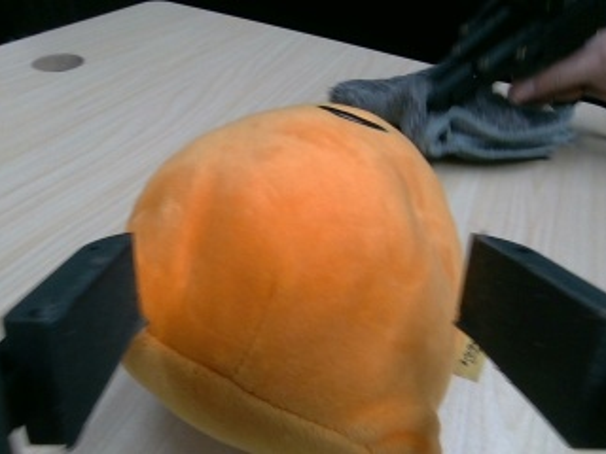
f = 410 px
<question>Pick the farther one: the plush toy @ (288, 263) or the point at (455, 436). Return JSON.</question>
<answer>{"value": "point at (455, 436)"}</answer>
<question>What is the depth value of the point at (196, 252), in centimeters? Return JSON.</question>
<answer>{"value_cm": 9.1}</answer>
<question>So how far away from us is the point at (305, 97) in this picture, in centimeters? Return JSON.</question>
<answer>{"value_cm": 39.3}</answer>
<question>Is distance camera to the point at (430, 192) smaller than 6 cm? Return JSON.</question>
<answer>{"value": false}</answer>
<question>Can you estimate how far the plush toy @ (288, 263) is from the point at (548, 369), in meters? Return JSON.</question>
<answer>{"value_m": 0.056}</answer>
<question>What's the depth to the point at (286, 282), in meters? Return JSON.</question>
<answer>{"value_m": 0.102}</answer>
